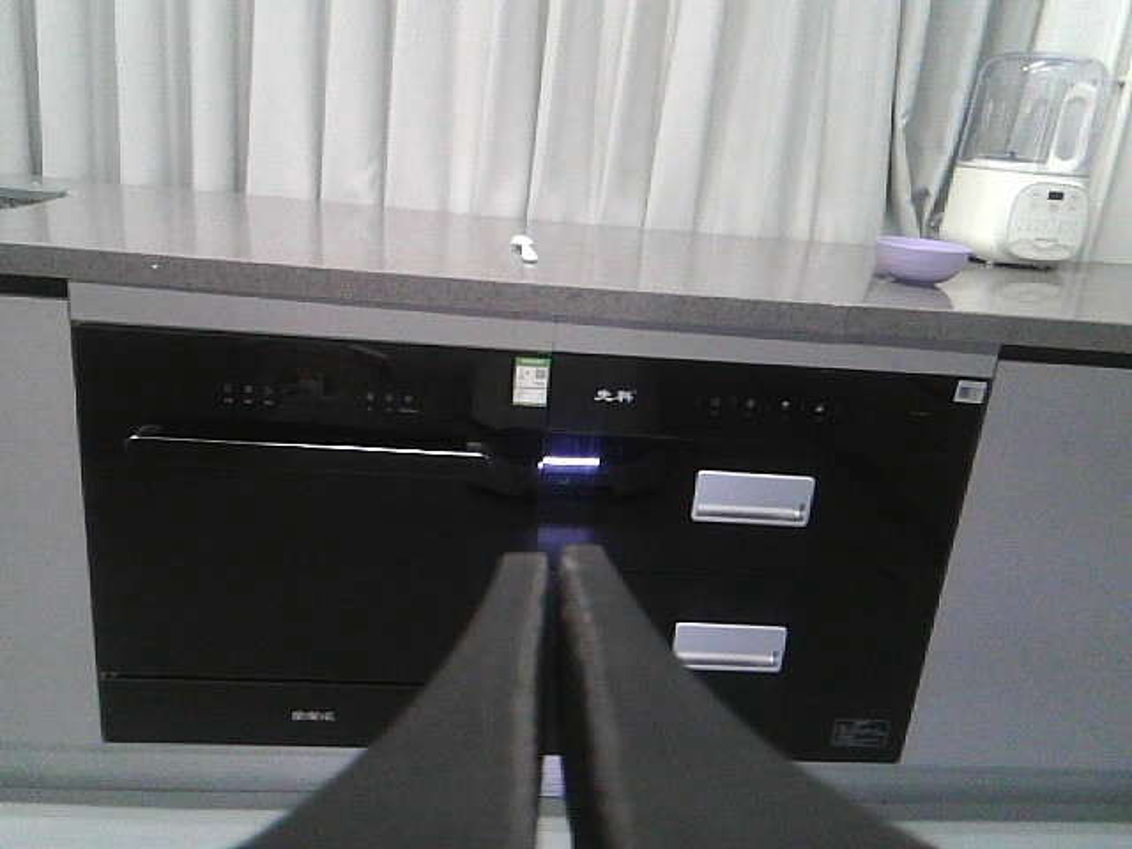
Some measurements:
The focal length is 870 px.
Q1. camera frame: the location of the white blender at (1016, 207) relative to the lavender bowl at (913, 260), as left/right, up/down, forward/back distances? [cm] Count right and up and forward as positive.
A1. +27.9, +12.6, +25.5

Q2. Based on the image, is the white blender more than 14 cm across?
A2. yes

